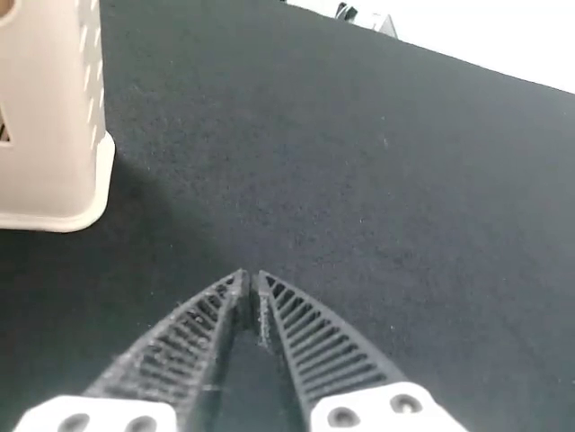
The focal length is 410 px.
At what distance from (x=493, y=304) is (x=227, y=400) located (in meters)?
0.164

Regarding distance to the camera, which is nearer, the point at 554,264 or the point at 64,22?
the point at 64,22

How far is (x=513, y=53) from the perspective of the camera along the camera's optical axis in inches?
35.15

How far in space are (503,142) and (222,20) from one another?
0.831 ft

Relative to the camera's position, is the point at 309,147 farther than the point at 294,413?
Yes

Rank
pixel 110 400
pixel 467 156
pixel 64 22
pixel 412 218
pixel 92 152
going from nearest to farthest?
pixel 110 400 < pixel 64 22 < pixel 92 152 < pixel 412 218 < pixel 467 156

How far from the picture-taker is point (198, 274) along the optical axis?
0.202 meters

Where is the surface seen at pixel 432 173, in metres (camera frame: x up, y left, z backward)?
(0.027, -0.108, -0.293)

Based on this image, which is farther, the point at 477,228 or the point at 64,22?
the point at 477,228

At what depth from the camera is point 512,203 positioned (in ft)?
0.984

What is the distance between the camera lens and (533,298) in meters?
0.252

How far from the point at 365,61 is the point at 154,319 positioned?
279 millimetres

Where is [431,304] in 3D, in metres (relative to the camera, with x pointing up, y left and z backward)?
(-0.053, -0.084, -0.229)

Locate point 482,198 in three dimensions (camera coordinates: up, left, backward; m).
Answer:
(0.009, -0.144, -0.293)

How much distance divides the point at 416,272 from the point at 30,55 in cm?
21.0

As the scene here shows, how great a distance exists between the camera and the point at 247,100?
0.282 metres

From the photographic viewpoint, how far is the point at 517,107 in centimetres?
38.3

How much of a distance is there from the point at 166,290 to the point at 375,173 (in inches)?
6.16

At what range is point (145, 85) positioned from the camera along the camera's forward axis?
0.263 meters

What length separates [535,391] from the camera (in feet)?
0.711

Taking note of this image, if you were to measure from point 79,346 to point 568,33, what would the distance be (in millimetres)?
982

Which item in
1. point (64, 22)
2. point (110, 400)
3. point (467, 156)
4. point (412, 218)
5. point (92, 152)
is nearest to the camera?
point (110, 400)

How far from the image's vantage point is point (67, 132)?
0.152 meters
